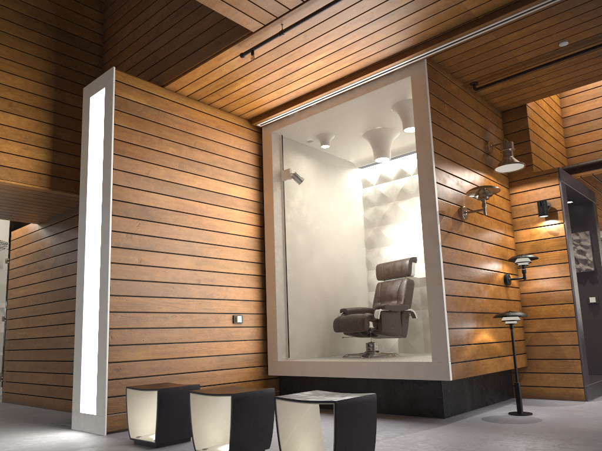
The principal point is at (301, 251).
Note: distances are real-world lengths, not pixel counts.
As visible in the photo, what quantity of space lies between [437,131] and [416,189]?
189 cm

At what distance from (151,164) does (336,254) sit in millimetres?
2498

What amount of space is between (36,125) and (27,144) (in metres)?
0.23

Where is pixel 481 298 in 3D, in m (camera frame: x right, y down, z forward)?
(1.64, 0.43, 4.73)

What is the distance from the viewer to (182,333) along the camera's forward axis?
4.69 meters

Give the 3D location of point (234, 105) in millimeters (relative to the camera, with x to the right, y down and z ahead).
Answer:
(-684, -1494, 5339)

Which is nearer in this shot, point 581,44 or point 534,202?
point 581,44

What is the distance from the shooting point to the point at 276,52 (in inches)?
172

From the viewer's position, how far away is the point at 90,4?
18.9 feet

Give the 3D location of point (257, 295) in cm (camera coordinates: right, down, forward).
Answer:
(-46, 46, 544)

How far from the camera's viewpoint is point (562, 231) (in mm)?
5209

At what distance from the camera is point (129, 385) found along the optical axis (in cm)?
425

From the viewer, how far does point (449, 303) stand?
13.8ft

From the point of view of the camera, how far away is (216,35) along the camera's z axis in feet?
14.4

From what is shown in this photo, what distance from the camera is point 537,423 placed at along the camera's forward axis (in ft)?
12.7

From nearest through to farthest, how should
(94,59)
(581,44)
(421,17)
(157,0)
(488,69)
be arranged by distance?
(421,17), (581,44), (488,69), (157,0), (94,59)

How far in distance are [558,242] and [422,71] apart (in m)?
2.25

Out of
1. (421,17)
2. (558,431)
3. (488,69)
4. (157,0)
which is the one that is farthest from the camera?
(157,0)

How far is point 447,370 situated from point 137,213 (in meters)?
2.89

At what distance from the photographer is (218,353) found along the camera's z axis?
4.96m

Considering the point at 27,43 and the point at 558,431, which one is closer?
the point at 558,431

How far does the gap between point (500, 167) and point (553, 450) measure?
2.90 m

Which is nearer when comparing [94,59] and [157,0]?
[157,0]
